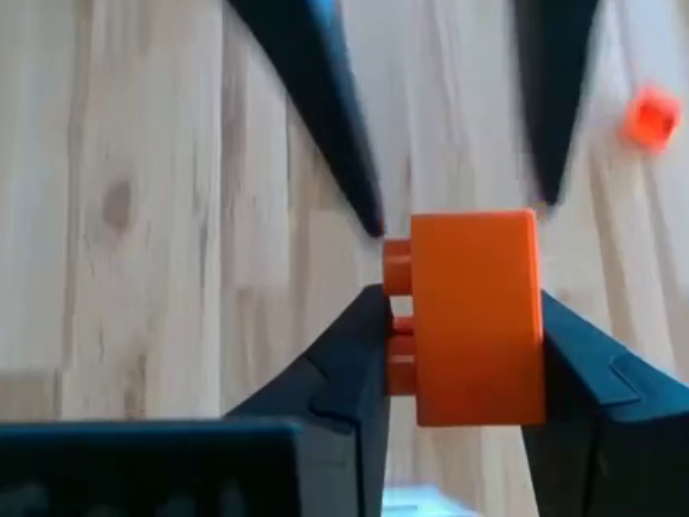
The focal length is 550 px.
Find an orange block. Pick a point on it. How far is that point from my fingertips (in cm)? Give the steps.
Where the fingertips would meet: at (449, 309), depth ~ 10.9 cm
Orange block: at (477, 315), depth ~ 8.2 cm
Forward = object depth - fingertip depth = 8.2 - 10.9 = -2.7 cm
Right of the fingertips ~ 0.2 cm
Down from the fingertips ~ -0.4 cm
Straight-line distance = sqrt(forward**2 + right**2 + down**2) = sqrt((-2.7)**2 + 0.2**2 + (-0.4)**2) = 2.7 cm
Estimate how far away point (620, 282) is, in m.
0.395
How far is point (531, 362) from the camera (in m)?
0.081
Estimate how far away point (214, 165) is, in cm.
37.2
